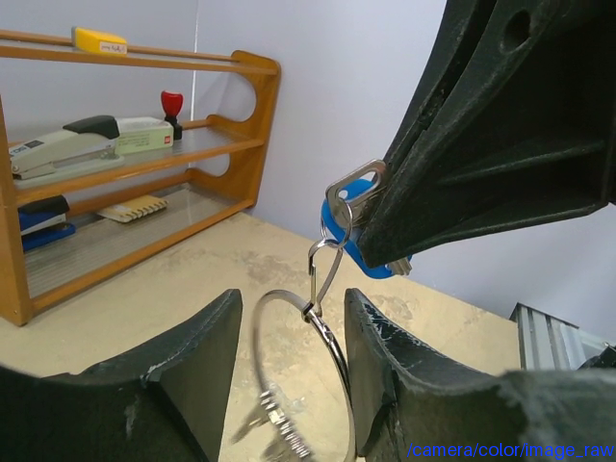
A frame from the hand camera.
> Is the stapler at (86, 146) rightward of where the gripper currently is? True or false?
False.
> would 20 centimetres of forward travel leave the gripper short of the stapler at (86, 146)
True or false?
True.
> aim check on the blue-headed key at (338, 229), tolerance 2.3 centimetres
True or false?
False.
